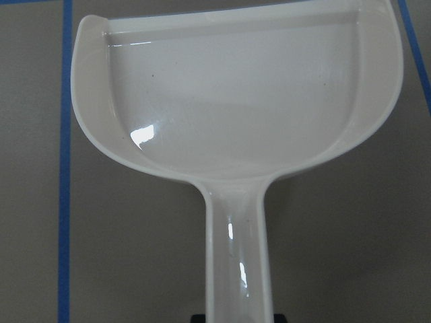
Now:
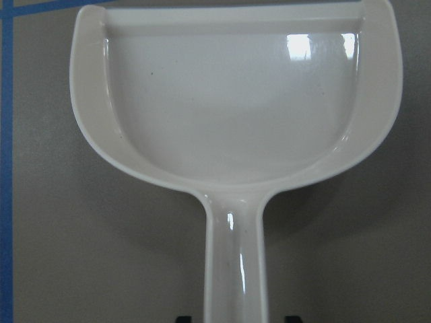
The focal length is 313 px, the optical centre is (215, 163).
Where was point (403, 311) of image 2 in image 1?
[356, 223]
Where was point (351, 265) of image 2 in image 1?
[322, 191]
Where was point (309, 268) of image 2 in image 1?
[293, 192]
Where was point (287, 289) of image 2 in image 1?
[278, 206]
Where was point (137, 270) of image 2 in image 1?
[170, 191]
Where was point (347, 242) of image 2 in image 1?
[320, 176]
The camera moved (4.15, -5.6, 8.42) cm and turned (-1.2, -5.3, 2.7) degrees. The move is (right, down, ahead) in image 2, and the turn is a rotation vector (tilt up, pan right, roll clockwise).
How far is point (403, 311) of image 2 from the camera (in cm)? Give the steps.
Match in image 1: (356, 223)
Lens distortion: small
Without the rotation = (356, 223) rotated by (1.2, 5.3, -2.7) degrees = (395, 211)
Parallax in y = 211 - 311 = -100 px
Pixels from centre = 211 - 163 = 48 px
Depth = (focal length * move down - pixels from centre * move ahead) / parallax = (313 * (-5.6) - 48 * 8.42) / (-100) = (-1752.8 - 404.16) / (-100) = -2156.96 / (-100) = 21.6 cm
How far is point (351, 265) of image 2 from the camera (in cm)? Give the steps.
Match in image 1: (322, 191)
Lens distortion: small
Without the rotation = (322, 191) rotated by (1.2, 5.3, -2.7) degrees = (356, 179)
Parallax in y = 179 - 265 = -86 px
Pixels from centre = 179 - 163 = 16 px
Depth = (focal length * move down - pixels from centre * move ahead) / parallax = (313 * (-5.6) - 16 * 8.42) / (-86) = (-1752.8 - 134.72) / (-86) = -1887.52 / (-86) = 21.9 cm
